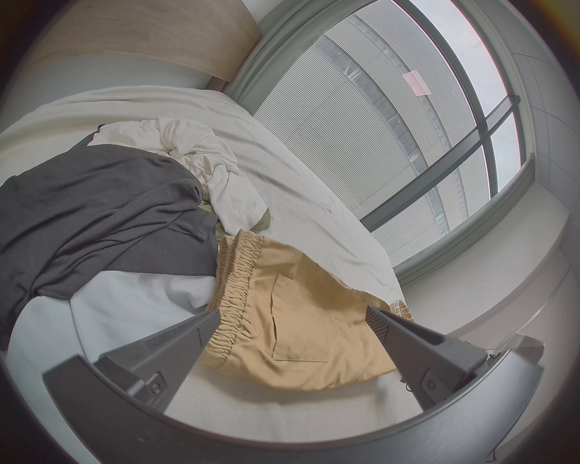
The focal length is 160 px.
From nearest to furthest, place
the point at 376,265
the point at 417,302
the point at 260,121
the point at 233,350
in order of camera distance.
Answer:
the point at 233,350 < the point at 376,265 < the point at 260,121 < the point at 417,302

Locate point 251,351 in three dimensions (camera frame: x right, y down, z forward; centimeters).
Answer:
(-3.8, 12.0, 13.1)

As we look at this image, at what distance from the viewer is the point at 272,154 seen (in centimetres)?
63.7

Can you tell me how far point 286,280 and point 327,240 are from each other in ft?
1.004

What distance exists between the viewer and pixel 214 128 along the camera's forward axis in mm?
405

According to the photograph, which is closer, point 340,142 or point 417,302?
point 340,142

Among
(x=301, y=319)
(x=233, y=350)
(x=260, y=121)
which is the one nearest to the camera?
(x=233, y=350)

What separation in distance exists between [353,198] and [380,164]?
0.371m

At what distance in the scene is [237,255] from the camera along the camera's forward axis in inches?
6.66

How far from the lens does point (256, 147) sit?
55.2cm

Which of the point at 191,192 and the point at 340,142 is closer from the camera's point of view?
the point at 191,192

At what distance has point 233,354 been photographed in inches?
4.53

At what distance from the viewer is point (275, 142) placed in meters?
0.799

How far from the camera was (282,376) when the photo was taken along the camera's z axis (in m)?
0.136

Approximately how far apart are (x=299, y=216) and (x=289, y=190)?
4.34 inches

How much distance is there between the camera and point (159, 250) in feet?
0.432

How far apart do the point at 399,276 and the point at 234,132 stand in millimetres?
2001

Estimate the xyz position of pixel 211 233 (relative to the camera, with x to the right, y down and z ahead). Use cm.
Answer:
(-11.1, 0.1, 21.0)

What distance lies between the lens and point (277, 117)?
0.977 m

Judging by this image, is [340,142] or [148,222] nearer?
[148,222]

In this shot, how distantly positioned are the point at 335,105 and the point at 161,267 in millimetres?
1277

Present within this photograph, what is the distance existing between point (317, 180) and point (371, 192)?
626 mm

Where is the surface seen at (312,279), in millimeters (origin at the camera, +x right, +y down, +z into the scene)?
(38, 78, 252)
